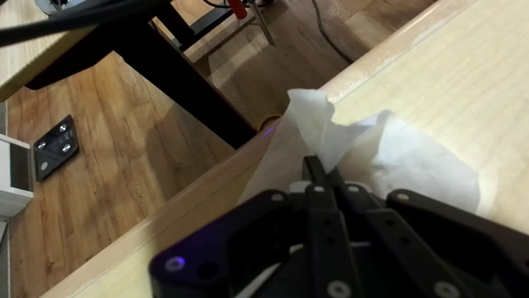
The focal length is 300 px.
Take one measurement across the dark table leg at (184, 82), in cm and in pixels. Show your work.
Physical size ≈ 7.8 cm
Edges: (171, 98), (195, 70)
Apparent size = √((195 - 171)² + (98 - 70)²) = 37 px
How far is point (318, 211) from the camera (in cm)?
10.5
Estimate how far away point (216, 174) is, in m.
0.21
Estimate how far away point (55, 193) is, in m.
1.49
